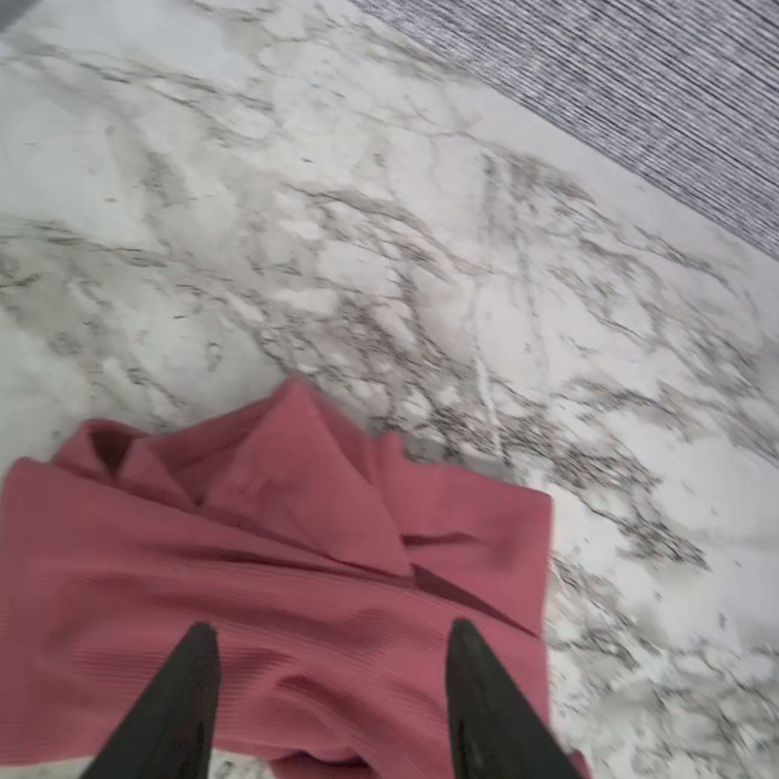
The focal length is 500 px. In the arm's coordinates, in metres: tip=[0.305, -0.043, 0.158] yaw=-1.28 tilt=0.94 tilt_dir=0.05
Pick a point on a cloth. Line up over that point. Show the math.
Cloth: pixel (251, 577)
Where the gripper would land: (240, 632)
Offset right in the image ≈ 0.003 m
Offset up in the image ≈ 0.017 m
Image right, in the arm's axes = (cos(yaw), sin(yaw)) = (cos(-1.28), sin(-1.28)) = (0.287, -0.958)
Image up, in the arm's axes = (-sin(yaw), cos(yaw)) = (0.958, 0.287)
Move = offset right * image right + offset up * image up = 0.003 * (0.287, -0.958) + 0.017 * (0.958, 0.287) = (0.017, 0.002) m
Goal = tip + move = (0.305, -0.043) + (0.017, 0.002) = (0.322, -0.041) m
Distance to move = sqrt(0.017^2 + 0.002^2) = 0.017 m
Lined up before moving (within 0.02 m)? 0.017 < 0.02, so yes
